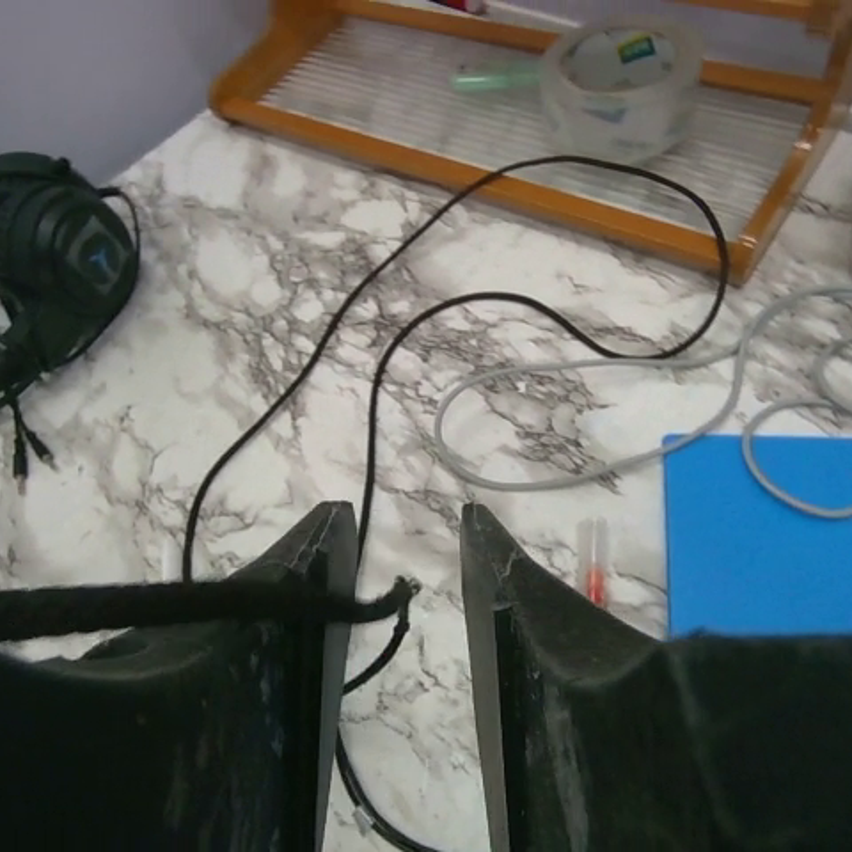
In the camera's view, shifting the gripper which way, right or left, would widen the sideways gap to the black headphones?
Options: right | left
right
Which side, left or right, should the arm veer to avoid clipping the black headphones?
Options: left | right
right
